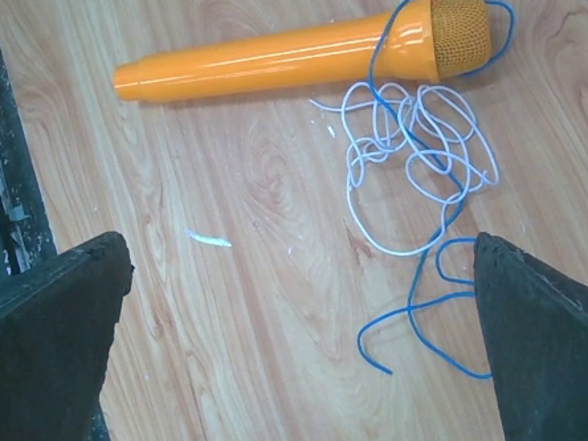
Point (12, 89) is at a depth of 420 mm.
The distance separating point (178, 356) and point (469, 288) is roughly 191 mm.
Looking through the camera, point (575, 123) is about 315 mm away.
The direct distance between point (158, 111) and point (575, 123) works out to 264 mm.
In this image, the depth of point (469, 288) is roughly 332 mm.
The range from the camera to point (178, 356) is 381 mm.
Point (341, 262) has a depth from the camera of 352 mm.
The straight-line distance between point (12, 89) and point (390, 393) is 340 mm.
